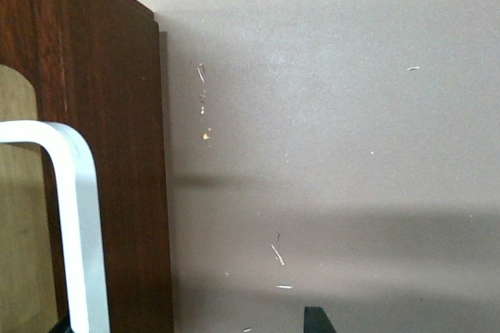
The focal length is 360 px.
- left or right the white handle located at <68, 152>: left
